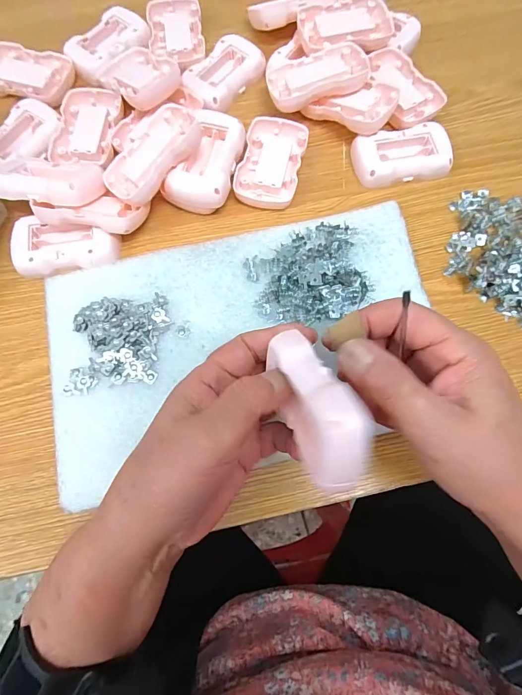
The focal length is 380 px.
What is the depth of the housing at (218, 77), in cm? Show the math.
Opposite edges: (197, 98), (254, 44)
Physical span ≈ 7.9 cm
Span in pixels = √((254 − 197)² + (98 − 44)²) = 79 px
Distance from the camera = focal length × physical span / span in pixels = 380 × 7.9 / 79 = 38.0 cm
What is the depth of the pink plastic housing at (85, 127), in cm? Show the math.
Opposite edges: (97, 87), (78, 162)
Physical span ≈ 7.2 cm
Span in pixels = √((97 − 78)² + (162 − 87)²) = 77 px
Distance from the camera = focal length × physical span / span in pixels = 380 × 7.2 / 77 = 35.5 cm
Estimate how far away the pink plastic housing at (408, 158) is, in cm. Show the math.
Opposite edges: (352, 165), (451, 146)
Physical span ≈ 9.3 cm
Span in pixels = √((451 − 352)² + (165 − 146)²) = 101 px
Distance from the camera = focal length × physical span / span in pixels = 380 × 9.3 / 101 = 35.0 cm
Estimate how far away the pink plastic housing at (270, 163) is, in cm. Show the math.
Opposite edges: (282, 118), (259, 208)
Physical span ≈ 8.6 cm
Span in pixels = √((282 − 259)² + (208 − 118)²) = 93 px
Distance from the camera = focal length × physical span / span in pixels = 380 × 8.6 / 93 = 35.1 cm
